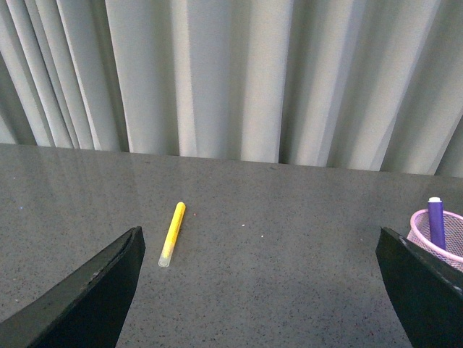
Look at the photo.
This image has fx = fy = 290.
Is the purple pen inside 91 cm of the manipulator's finger tips? (yes/no)
Answer:
yes
Please give the horizontal and the vertical move that line up the jaws with the yellow marker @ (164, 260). Report lengths in centimeters. A rough figure will do.
Answer:
left 10 cm and down 24 cm
Suppose you drive the end effector forward by 15 cm. Would you still come up short of the yellow marker? (yes/no)
Answer:
yes
